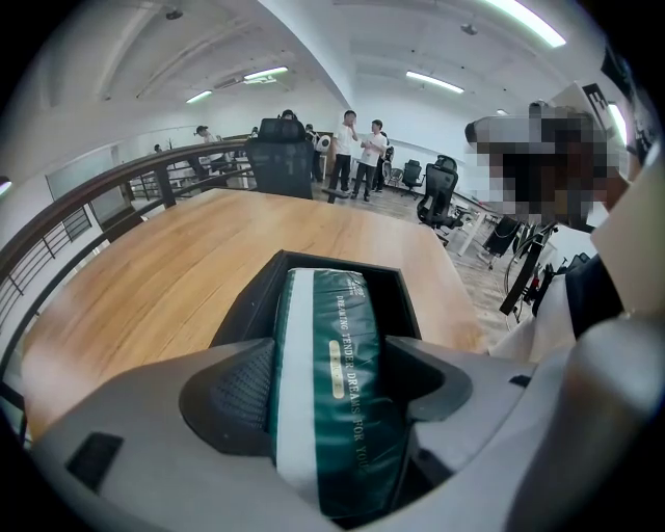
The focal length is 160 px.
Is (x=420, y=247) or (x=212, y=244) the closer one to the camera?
(x=212, y=244)

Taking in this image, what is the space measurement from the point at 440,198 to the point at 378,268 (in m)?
1.975

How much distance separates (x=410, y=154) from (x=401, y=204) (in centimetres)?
172.3

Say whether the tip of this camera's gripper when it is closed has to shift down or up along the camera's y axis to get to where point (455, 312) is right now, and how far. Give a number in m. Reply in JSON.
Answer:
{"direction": "down", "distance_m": 0.031}

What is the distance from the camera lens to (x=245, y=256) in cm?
27.6

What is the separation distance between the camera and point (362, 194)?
3.576 metres

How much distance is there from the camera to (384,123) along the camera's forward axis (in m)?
3.241

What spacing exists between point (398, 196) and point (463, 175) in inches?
79.55

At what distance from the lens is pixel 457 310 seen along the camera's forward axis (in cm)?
22.8

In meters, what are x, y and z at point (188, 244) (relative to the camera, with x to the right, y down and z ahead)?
(-0.316, -0.043, 0.279)

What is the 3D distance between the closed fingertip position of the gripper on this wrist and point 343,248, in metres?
0.239

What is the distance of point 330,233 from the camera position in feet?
1.242

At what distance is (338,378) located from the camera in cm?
7.0

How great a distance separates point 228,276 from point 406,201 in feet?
14.420

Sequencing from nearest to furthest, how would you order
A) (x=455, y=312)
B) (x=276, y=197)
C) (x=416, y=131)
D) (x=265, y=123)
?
1. (x=455, y=312)
2. (x=276, y=197)
3. (x=265, y=123)
4. (x=416, y=131)

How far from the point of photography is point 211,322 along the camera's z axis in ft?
0.551

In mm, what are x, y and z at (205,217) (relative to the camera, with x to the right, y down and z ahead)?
(-368, -136, 380)

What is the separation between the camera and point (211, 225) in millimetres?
347

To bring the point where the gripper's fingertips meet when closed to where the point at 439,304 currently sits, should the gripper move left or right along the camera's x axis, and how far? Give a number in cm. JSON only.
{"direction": "right", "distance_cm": 17.9}

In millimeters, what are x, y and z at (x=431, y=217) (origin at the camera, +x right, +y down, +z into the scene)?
(1186, -541, 1618)

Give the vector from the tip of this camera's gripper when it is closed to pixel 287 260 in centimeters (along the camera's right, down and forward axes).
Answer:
(-5.1, -5.7, 4.2)

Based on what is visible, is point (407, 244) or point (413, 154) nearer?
point (407, 244)

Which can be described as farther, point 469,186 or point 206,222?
point 469,186

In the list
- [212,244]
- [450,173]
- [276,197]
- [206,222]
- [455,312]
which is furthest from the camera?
[450,173]

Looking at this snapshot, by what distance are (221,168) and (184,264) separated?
304.0 cm

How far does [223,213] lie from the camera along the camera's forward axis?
41.1 cm

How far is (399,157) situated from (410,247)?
15.690 ft
